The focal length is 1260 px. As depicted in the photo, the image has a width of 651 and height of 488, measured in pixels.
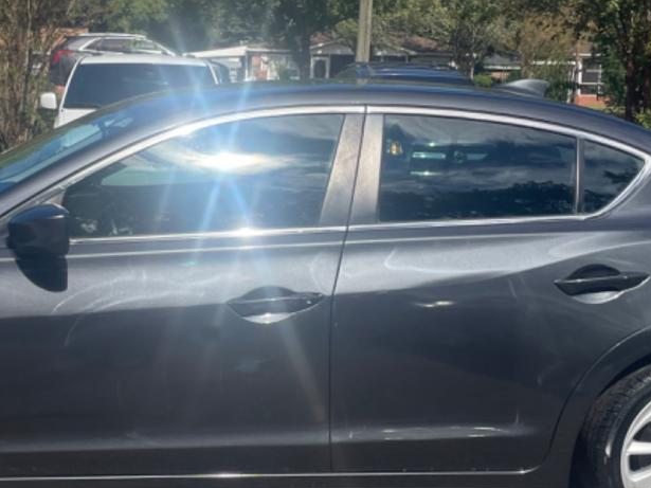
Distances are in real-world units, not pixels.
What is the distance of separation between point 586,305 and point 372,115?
3.25ft

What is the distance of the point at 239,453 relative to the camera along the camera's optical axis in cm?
425

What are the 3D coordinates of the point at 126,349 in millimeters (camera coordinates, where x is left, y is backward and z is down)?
(661, -4137, 352)

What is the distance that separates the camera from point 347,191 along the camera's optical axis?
173 inches

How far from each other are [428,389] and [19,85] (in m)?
12.5

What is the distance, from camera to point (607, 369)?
4.41 meters

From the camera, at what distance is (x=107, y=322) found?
4.13 metres

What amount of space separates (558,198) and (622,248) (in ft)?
0.95

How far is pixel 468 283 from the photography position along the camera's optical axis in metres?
4.34

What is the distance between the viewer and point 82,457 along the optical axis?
4.18 m

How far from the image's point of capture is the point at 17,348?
4080 mm

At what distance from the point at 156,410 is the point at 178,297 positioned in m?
0.39

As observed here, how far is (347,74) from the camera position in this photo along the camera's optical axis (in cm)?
1029

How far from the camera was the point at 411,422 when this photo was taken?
4.34 metres

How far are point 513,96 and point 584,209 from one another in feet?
1.79

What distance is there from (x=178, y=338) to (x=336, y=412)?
0.60m

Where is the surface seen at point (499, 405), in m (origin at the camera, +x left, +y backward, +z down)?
(-0.59, -4.38, 0.56)

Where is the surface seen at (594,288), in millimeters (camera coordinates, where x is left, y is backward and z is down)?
(-916, -4403, 153)

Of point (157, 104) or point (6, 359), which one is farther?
point (157, 104)
